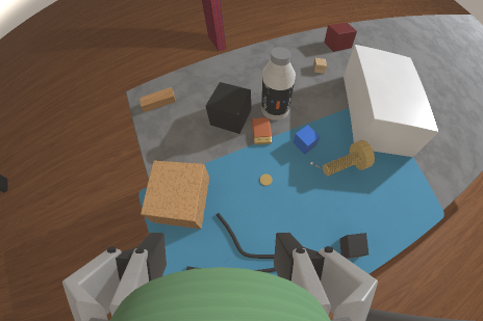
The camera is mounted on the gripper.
- the spot at (150, 163) lateral side relative to the gripper: left
- the coin located at (265, 180) L-R distance from jaws (centimeters): 7.4 to the right
- sideways and up-down fingertip shift to the bolt located at (357, 157) (centimeters): 22.4 to the right, 3.9 up
- Camera frame vertical offset sign from the gripper's centerline for the cube located at (354, 245): down
- TCP aim correction toward the plug (centimeters): 7.3 to the right, 7.6 up
- fingertip plane to the cube located at (306, 139) (centimeters): 26.0
- the plug depth estimate (centimeters): 43.2
